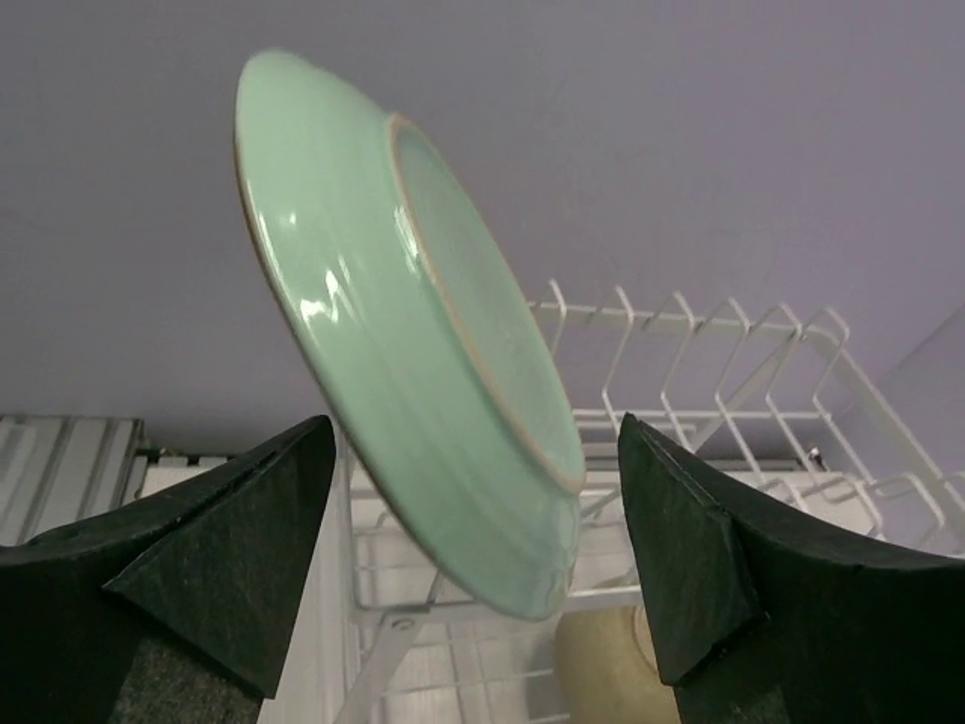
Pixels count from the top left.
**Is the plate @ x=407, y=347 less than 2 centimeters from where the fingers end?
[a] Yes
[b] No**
[b]

